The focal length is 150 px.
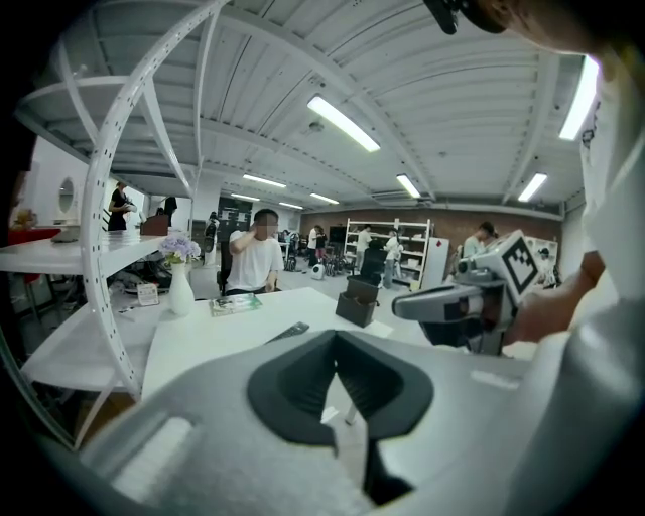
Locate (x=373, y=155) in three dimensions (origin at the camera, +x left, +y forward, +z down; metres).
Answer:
(-0.876, 2.686, -1.994)

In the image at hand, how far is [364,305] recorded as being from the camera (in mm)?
596

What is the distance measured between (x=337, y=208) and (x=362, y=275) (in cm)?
397.8

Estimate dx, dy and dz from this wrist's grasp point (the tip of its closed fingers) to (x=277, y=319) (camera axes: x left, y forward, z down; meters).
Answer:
(0.218, 0.456, 0.211)

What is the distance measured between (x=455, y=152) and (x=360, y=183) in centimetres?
269.2

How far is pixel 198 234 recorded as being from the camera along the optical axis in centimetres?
404.2

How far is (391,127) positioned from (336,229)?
14.122ft

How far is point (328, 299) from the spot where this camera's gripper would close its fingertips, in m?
0.756

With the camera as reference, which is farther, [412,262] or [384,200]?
[384,200]

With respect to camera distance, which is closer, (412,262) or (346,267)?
(412,262)

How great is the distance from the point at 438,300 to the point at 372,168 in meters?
3.845

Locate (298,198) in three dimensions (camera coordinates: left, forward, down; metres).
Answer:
(1.204, 5.639, -2.201)

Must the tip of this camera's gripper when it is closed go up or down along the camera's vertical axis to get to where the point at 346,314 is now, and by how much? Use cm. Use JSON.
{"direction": "down", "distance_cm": 21.3}

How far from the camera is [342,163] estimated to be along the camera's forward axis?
10.530ft

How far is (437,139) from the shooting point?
173.6 cm

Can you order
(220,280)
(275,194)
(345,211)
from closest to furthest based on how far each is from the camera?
1. (220,280)
2. (275,194)
3. (345,211)

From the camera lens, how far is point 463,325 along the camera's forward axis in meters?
0.152

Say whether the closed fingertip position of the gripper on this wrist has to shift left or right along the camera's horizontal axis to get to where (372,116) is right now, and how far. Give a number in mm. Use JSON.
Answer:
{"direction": "right", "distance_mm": 515}

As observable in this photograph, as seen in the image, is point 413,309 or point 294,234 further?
point 294,234

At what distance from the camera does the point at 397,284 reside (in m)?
4.119

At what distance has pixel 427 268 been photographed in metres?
3.663

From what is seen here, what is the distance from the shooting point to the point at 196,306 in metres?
0.498

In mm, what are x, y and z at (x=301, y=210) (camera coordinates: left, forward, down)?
(1143, 6017, -1820)

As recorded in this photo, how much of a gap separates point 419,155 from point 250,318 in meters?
3.399

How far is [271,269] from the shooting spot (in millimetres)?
1432

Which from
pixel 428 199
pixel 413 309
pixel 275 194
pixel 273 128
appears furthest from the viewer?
pixel 275 194

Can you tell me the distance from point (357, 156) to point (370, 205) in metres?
2.602
